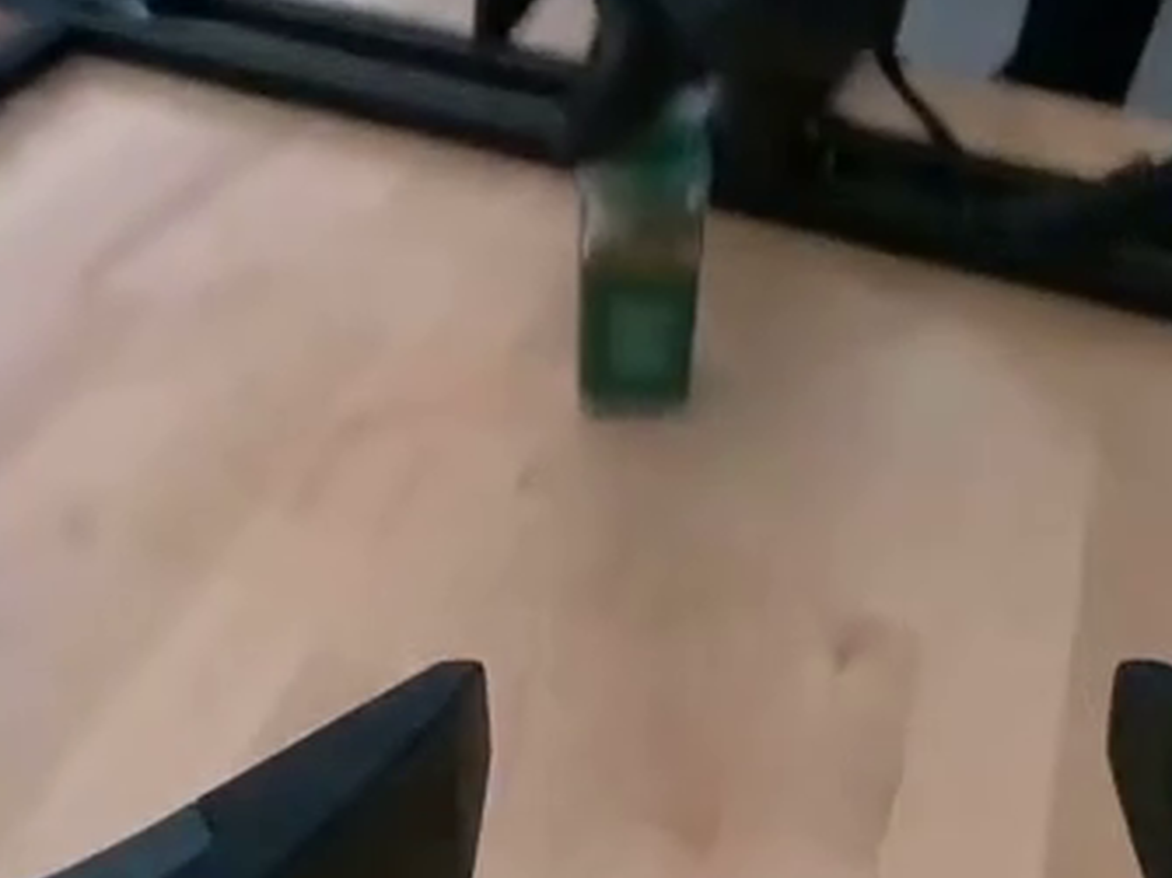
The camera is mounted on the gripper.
the green-lidded jar at x=645, y=187 - width:
4 cm
